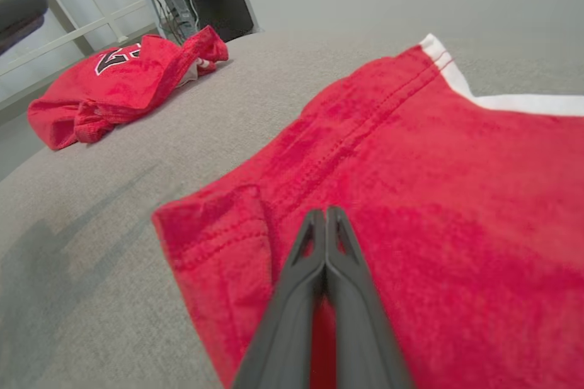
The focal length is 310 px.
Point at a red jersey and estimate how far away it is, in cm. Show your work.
Location: (107, 89)
Edge pixels: (34, 131), (215, 33)
Size in pixels = √((215 - 34)² + (131 - 33)²) = 206 px
True size ≈ 23.1 cm
Distance = focal length × true size / size in pixels = 310 × 23.1 / 206 = 34.8 cm
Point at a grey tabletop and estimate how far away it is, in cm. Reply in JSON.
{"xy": [75, 221], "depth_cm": 22.1}
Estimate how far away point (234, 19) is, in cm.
156.1
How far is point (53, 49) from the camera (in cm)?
162.5
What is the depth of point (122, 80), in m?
0.347
